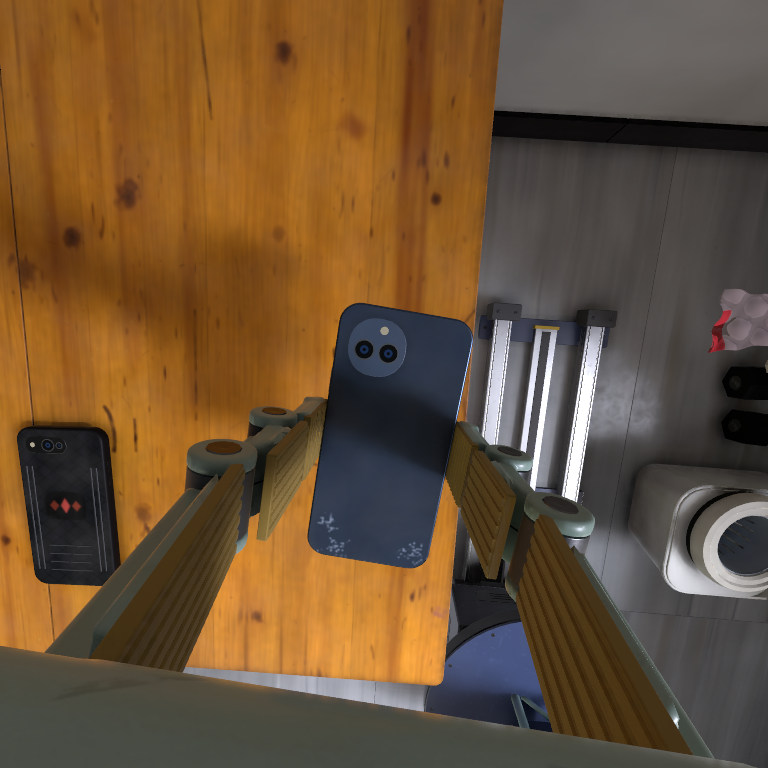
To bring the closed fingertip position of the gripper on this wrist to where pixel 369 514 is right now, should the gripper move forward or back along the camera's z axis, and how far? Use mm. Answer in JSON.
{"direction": "forward", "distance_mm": 24}

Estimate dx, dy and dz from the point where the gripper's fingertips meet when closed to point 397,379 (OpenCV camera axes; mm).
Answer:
(6, -37, 10)

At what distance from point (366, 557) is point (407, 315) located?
14.2 cm

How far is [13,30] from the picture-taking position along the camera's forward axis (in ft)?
0.948

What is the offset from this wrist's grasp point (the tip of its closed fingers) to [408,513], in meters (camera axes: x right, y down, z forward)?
(0.013, 0.040, 0.023)

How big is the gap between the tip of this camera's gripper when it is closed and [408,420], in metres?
0.023

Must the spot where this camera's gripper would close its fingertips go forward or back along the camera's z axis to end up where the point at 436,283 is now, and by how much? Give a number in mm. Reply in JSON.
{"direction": "forward", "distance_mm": 111}

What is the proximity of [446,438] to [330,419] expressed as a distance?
65mm

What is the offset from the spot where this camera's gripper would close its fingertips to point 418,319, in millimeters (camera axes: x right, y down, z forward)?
(17, -68, 5)

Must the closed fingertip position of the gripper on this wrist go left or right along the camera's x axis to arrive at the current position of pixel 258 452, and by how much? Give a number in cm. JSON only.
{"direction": "left", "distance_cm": 4.6}

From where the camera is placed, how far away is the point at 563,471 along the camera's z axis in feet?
3.289

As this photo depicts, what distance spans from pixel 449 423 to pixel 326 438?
0.069 m

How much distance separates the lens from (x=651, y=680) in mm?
63

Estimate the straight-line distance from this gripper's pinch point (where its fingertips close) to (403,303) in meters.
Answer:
0.152

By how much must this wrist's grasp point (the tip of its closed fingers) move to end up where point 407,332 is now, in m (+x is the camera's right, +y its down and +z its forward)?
(0.011, -0.062, 0.006)

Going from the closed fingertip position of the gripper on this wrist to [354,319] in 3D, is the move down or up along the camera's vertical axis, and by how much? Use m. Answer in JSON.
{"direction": "up", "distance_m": 0.069}

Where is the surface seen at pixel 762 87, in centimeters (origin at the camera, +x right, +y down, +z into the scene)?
(68.4, -53.6, 69.1)

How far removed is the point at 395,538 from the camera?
22.3 centimetres

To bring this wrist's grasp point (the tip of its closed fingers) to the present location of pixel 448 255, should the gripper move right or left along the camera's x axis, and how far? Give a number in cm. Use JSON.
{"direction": "right", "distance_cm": 5.0}

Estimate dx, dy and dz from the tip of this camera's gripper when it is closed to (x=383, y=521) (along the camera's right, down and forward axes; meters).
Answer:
(-0.002, 0.045, 0.024)
